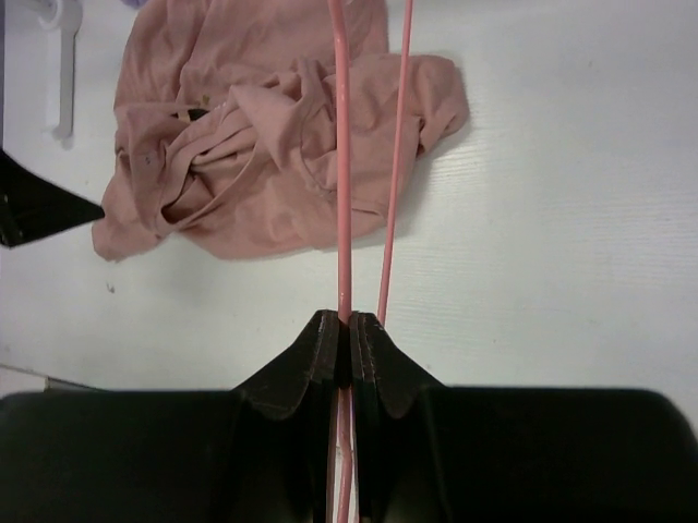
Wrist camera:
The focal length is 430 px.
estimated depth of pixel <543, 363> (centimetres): 34.8
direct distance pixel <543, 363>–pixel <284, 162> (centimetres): 27.5
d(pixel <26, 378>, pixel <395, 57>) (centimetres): 71.0
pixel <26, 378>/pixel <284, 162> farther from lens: pixel <26, 378>
